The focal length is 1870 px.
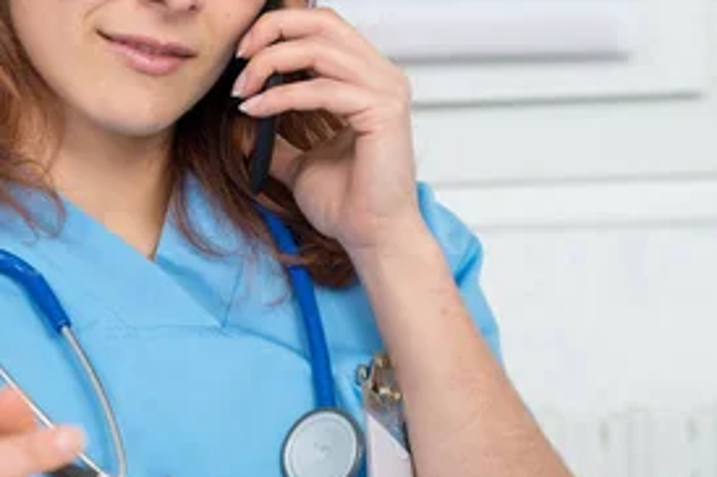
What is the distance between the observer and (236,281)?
146 cm

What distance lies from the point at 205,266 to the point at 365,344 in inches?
5.5

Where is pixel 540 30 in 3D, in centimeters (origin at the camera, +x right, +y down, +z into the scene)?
(20, -23, 212)

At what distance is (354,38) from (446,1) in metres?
0.64

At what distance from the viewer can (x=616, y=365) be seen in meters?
2.20

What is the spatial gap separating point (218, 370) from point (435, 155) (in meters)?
0.77

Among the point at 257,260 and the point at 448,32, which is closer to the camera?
the point at 257,260

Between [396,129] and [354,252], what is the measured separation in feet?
0.33

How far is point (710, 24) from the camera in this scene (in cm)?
221

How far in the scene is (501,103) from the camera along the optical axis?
213 centimetres

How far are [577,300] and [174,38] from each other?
2.85 ft

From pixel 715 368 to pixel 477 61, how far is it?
46 centimetres

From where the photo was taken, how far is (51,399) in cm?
132

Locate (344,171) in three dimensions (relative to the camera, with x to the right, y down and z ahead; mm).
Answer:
(-12, -53, 1504)

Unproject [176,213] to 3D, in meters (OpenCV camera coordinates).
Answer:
(-0.15, -0.02, 1.50)

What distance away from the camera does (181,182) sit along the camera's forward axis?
5.04 ft

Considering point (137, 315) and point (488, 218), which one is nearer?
point (137, 315)

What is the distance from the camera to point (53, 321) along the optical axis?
133cm

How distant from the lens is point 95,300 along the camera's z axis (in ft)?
4.54

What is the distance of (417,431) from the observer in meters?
1.42

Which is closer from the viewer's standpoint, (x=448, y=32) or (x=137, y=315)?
(x=137, y=315)
